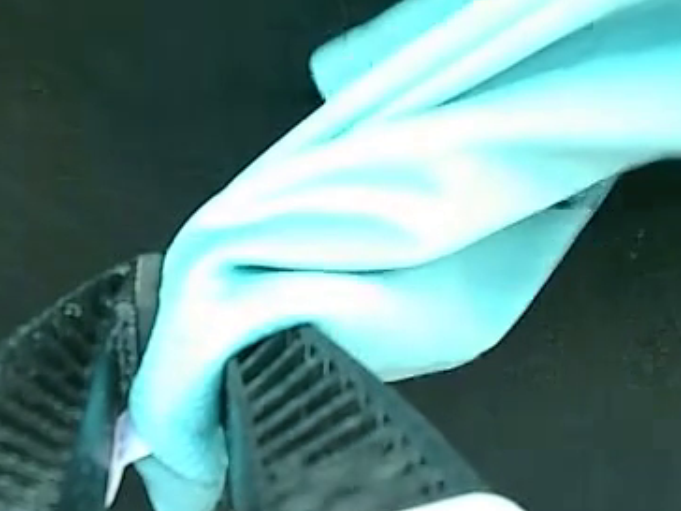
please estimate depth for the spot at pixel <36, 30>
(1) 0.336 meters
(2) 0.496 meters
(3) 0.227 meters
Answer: 3
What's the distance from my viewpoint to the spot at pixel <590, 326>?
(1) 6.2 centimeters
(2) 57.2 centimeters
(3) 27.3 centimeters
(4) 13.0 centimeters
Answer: 3
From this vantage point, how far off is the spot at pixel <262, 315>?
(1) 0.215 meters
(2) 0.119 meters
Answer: 2
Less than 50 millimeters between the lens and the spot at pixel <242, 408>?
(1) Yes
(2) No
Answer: 2
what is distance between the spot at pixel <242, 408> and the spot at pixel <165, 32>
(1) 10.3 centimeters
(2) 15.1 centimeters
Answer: 2
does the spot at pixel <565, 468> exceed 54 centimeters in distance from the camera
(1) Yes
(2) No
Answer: 2
